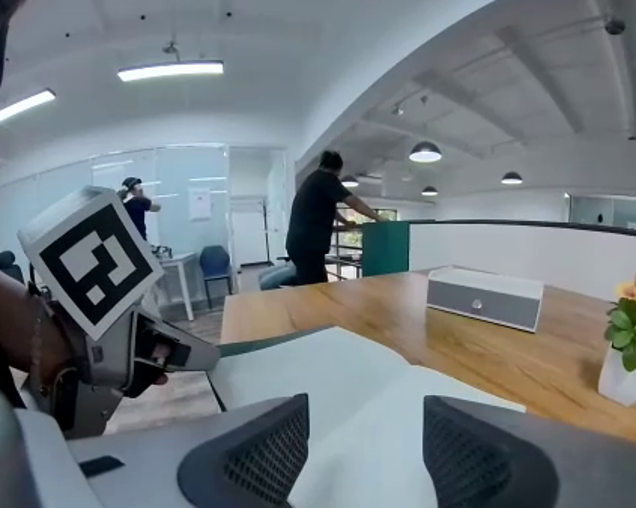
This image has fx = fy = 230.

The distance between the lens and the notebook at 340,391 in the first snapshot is 22 cm.
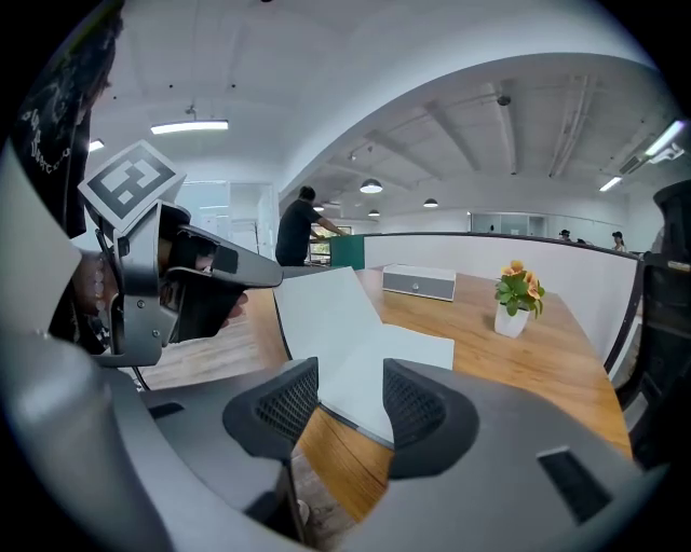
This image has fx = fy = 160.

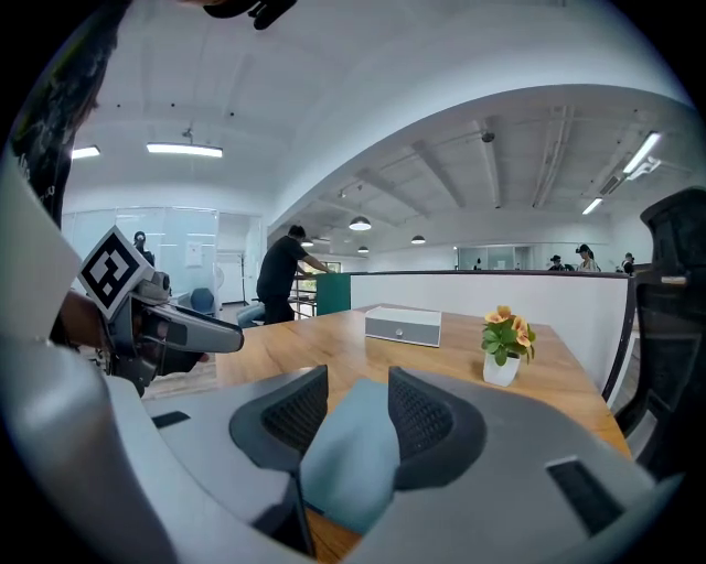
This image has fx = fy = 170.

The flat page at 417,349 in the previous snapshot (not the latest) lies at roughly 25 cm from the camera.
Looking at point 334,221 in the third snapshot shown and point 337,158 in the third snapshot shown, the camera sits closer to point 337,158 in the third snapshot shown.
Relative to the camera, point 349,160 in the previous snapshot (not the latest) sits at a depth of 354 cm.
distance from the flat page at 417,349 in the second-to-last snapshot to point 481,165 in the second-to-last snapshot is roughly 594 cm
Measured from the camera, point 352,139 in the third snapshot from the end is 471 cm away.
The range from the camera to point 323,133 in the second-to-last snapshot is 170 cm.
